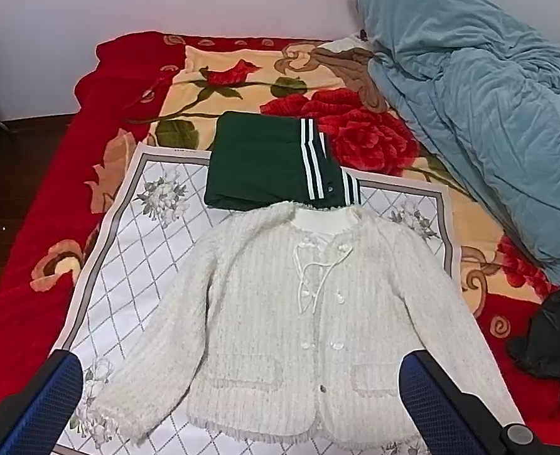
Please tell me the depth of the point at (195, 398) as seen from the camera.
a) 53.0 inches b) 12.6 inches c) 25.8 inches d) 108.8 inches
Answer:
c)
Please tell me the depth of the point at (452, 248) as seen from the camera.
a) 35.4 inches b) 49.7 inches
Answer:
a)
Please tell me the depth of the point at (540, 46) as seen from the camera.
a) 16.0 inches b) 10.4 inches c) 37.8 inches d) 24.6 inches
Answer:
c)
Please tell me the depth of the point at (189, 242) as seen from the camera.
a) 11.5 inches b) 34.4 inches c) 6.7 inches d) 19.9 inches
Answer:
b)
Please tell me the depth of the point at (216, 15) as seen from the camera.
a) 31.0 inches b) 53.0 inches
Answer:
b)
